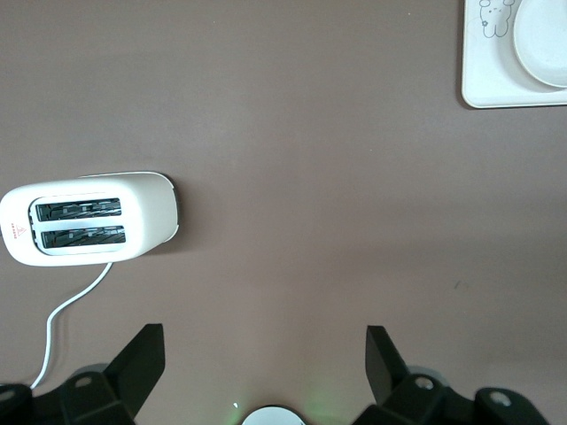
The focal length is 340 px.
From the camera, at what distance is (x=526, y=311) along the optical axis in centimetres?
68.4

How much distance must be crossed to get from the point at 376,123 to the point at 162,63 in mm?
403

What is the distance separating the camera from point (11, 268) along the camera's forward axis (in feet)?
2.24

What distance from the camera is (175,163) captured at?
2.118 feet

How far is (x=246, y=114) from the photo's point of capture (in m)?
0.63

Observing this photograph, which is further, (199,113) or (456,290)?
(456,290)

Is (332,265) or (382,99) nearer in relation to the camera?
(382,99)

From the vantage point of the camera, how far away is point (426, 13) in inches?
23.59

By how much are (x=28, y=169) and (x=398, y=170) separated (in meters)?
0.70

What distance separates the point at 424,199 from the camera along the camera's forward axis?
0.65 m

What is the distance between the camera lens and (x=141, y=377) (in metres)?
0.13

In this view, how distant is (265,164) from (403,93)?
0.28 meters

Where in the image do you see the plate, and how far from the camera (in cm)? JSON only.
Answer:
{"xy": [546, 44], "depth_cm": 60.2}

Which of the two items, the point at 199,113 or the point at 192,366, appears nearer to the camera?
the point at 199,113

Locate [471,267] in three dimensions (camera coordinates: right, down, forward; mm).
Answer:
(365, 101, 671)

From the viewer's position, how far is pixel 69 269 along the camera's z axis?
0.68 metres

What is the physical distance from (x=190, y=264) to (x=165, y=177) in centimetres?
17.5

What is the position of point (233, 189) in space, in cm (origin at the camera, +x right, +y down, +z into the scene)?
(-10.0, -5.2, 65.2)
